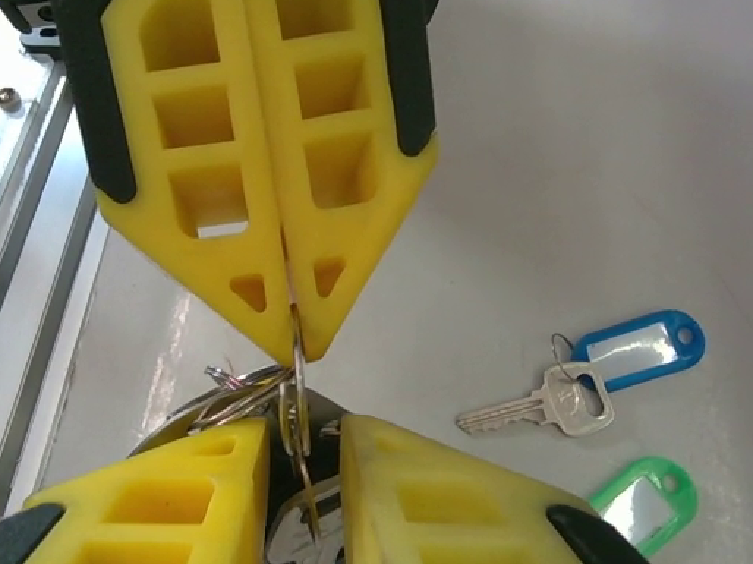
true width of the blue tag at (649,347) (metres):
0.021
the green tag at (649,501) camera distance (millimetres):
188
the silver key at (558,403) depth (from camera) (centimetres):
20.4
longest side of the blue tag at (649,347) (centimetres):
4.2
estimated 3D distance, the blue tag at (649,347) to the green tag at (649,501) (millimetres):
52
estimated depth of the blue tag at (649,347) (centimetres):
20.7
